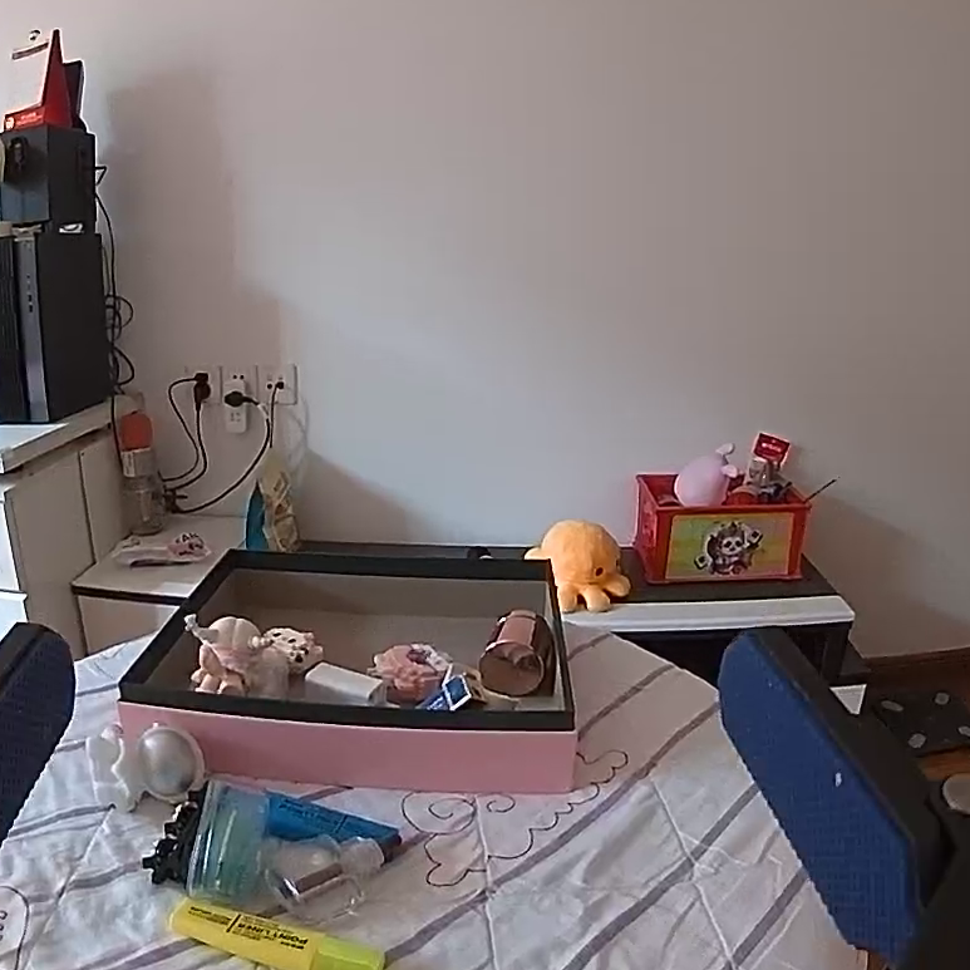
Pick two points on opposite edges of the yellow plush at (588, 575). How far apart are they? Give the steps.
True size ≈ 18.3 cm
Endpoints: (555, 523), (609, 607)
Size in pixels = √((609 − 555)² + (607 − 523)²) = 100 px
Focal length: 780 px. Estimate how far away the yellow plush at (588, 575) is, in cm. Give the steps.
Distance from the camera = focal length × true size / size in pixels = 780 × 18.3 / 100 = 142.7 cm
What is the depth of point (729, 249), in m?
1.492
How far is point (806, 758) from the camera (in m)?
0.080
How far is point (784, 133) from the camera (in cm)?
143.2
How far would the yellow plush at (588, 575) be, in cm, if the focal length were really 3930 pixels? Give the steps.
Distance from the camera = focal length × true size / size in pixels = 3930 × 18.3 / 100 = 719.2 cm
